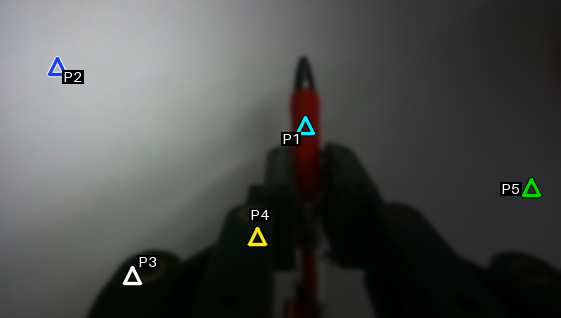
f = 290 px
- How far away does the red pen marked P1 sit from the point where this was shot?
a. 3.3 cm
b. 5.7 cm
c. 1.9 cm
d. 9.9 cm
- d
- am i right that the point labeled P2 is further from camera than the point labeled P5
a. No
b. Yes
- b
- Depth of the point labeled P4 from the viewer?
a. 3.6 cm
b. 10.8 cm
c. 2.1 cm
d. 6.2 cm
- d
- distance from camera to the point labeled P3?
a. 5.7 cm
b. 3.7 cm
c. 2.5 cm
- a
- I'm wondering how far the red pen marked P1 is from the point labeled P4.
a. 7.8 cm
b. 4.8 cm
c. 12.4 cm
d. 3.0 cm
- b
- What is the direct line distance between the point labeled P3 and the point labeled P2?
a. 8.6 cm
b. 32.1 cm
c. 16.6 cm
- c
